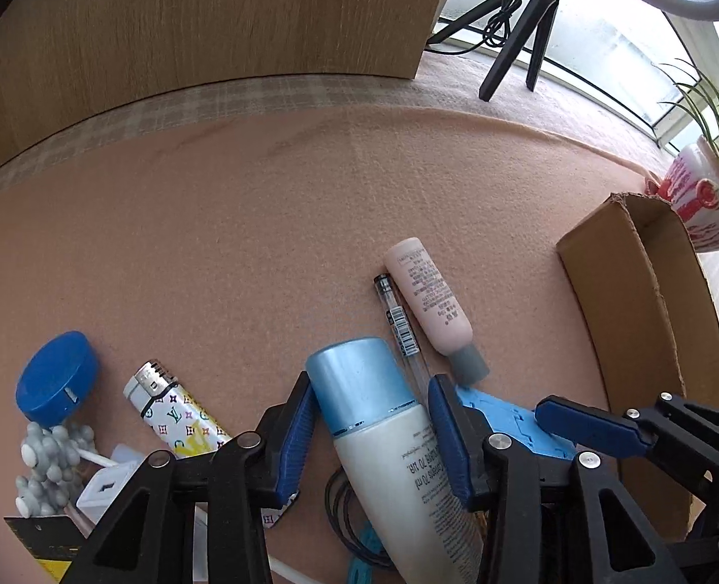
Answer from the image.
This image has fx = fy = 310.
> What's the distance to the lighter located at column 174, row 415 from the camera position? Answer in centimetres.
That's 10.0 cm.
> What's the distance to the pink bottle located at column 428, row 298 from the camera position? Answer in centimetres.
That's 13.4 cm.
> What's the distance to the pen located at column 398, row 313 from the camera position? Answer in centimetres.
That's 14.0 cm.
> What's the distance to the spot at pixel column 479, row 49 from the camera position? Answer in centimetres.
That's 31.4 cm.
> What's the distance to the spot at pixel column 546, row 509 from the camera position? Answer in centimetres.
That's 6.1 cm.
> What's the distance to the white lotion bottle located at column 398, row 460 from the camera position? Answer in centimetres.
That's 8.3 cm.
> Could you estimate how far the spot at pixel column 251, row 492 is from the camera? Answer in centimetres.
Roughly 6.2 cm from the viewpoint.
